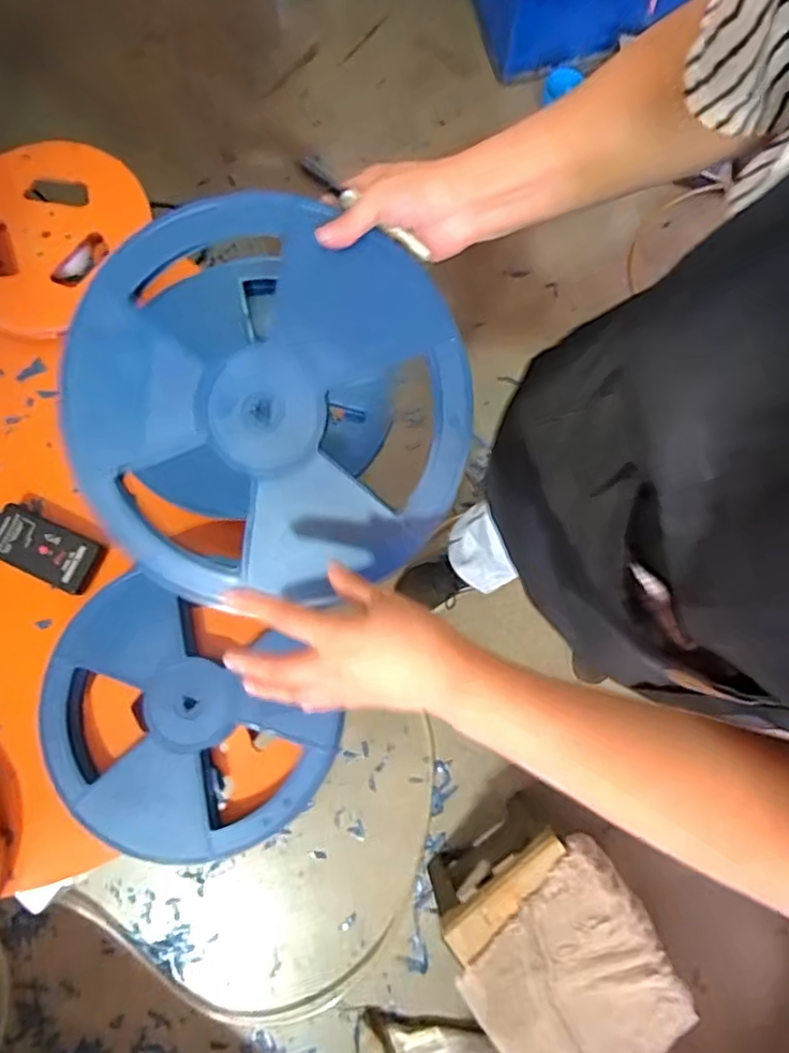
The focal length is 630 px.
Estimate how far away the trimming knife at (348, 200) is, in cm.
48.0
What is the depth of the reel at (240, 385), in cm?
50.2
